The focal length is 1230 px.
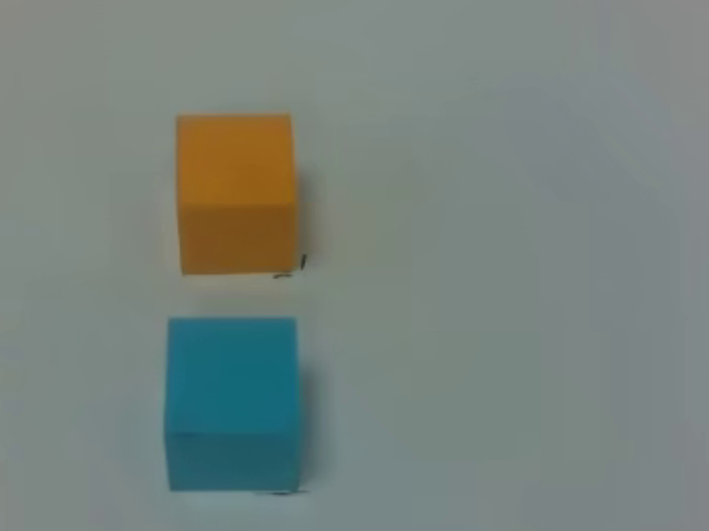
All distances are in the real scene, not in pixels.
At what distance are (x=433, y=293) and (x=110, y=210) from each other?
0.12 metres

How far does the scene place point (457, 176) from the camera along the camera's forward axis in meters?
0.48

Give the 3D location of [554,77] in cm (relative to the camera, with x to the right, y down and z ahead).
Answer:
(8.1, -7.6, 51.0)

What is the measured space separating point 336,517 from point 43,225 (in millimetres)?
156

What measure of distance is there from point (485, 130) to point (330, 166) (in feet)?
0.21

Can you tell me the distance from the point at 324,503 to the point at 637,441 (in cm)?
10.7

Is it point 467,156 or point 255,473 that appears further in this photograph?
point 467,156

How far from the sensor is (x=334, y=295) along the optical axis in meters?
0.44

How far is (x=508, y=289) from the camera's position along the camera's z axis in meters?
0.45

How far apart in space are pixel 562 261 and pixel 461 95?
8.8cm

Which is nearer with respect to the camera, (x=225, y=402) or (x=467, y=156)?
(x=225, y=402)

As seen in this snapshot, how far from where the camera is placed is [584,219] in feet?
1.53

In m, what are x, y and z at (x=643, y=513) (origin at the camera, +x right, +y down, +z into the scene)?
(0.092, 0.079, 0.397)

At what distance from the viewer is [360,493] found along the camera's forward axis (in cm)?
39.3

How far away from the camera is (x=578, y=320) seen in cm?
44.0

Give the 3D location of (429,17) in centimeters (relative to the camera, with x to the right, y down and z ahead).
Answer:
(3.1, -10.5, 52.6)

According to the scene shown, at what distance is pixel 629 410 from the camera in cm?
41.9

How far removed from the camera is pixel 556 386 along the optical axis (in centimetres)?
42.2

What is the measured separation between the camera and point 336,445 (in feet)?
1.32

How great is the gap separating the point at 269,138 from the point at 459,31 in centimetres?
13.2

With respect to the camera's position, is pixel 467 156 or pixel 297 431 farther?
pixel 467 156
